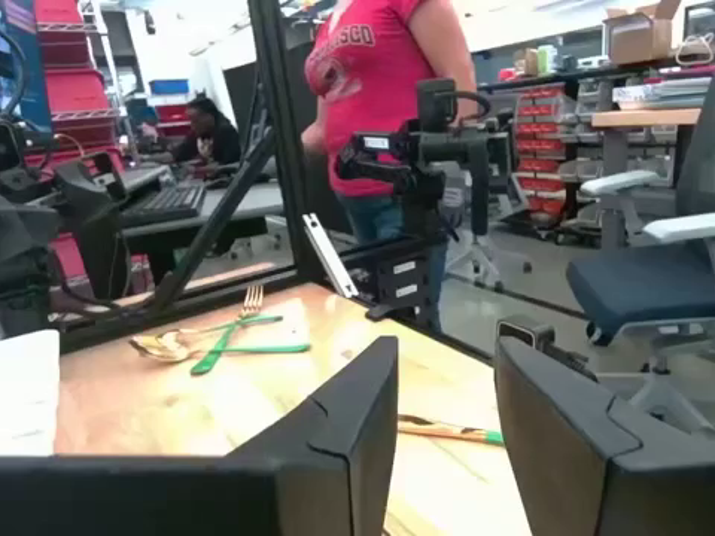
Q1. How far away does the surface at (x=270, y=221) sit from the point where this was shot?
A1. Around 1.108 metres.

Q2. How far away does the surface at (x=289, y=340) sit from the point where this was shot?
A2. Around 0.572 metres.

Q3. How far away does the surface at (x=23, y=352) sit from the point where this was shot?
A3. Around 0.534 metres.

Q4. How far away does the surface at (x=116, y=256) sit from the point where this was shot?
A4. Around 1.004 metres.

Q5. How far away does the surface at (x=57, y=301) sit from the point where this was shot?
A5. Around 0.652 metres.

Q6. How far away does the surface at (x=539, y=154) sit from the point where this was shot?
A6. Around 3.700 metres.

